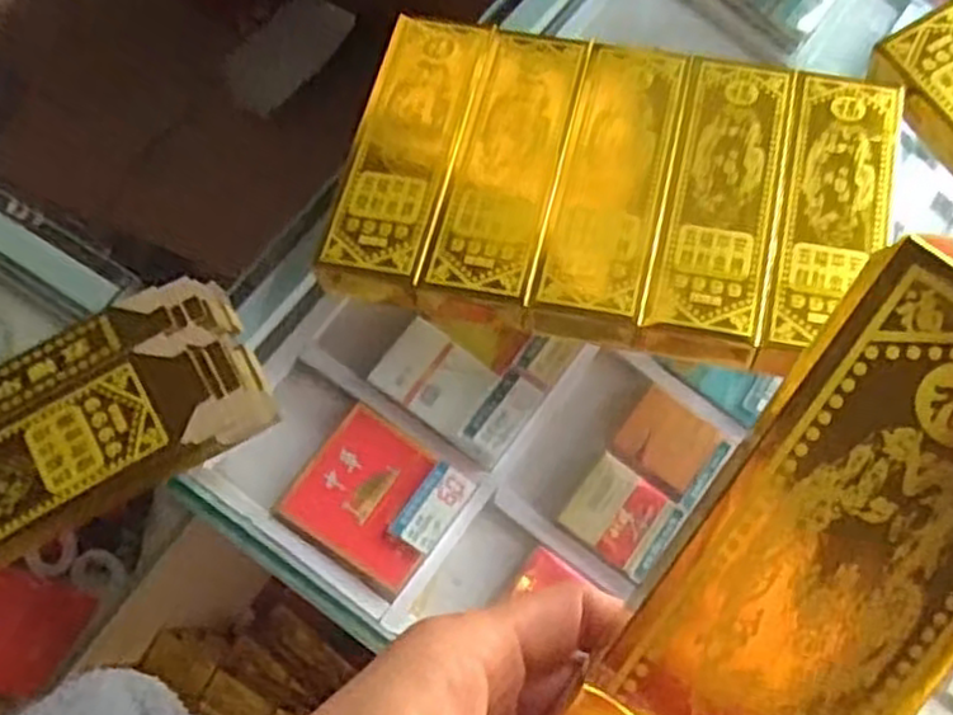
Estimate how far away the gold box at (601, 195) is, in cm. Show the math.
Edges: (640, 49), (579, 340)
True size ≈ 17.8 cm
Size in the image = √((640 - 579)² + (340 - 49)²) = 297 px
Focal length ≈ 890 px
Depth = focal length × true size / size in the image = 890 × 17.8 / 297 = 53.3 cm
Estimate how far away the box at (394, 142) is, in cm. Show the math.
Edges: (441, 21), (359, 298)
True size ≈ 17.7 cm
Size in the image = √((441 - 359)² + (298 - 21)²) = 289 px
Depth = focal length × true size / size in the image = 890 × 17.7 / 289 = 54.5 cm
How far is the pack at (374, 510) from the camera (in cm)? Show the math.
Edges: (312, 456), (437, 544)
True size ≈ 9.2 cm
Size in the image = √((437 - 312)² + (544 - 456)²) = 153 px
Depth = focal length × true size / size in the image = 890 × 9.2 / 153 = 53.5 cm
